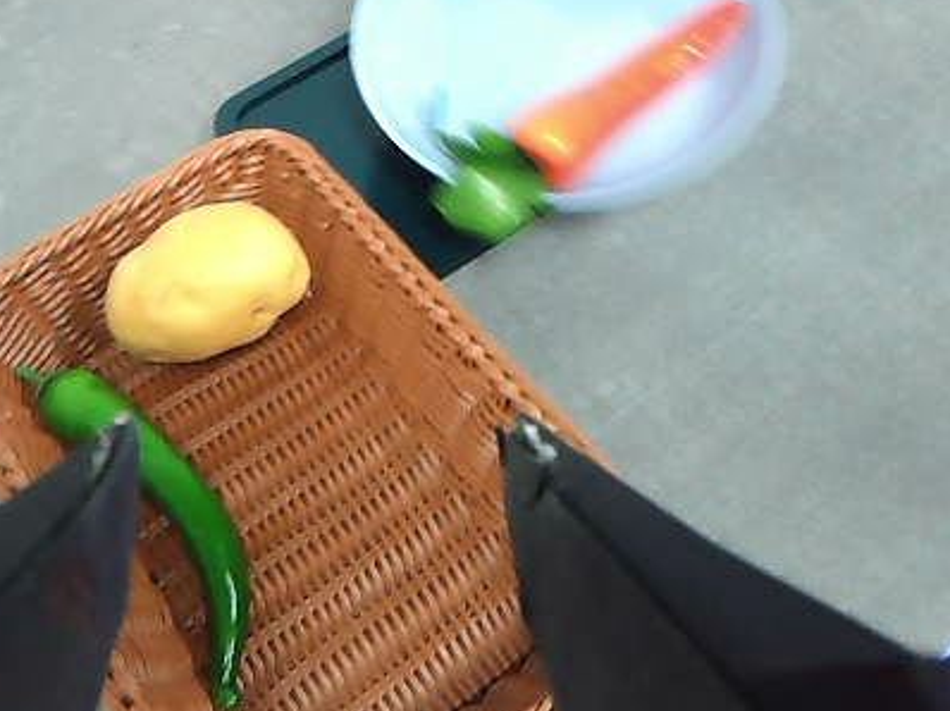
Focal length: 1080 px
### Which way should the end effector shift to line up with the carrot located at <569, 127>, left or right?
Right

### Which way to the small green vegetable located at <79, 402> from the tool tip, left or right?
Left

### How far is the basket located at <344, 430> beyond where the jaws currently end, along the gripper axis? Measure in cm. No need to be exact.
31cm

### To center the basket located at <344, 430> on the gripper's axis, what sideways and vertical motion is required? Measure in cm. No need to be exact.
Right by 1cm and down by 18cm

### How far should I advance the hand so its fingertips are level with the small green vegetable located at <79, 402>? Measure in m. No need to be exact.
0.30m

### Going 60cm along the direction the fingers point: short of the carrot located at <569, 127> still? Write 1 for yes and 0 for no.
0

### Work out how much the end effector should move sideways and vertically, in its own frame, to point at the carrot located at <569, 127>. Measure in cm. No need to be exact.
Right by 12cm and down by 7cm

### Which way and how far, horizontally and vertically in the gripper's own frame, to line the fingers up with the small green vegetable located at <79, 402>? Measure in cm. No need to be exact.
Left by 11cm and down by 16cm

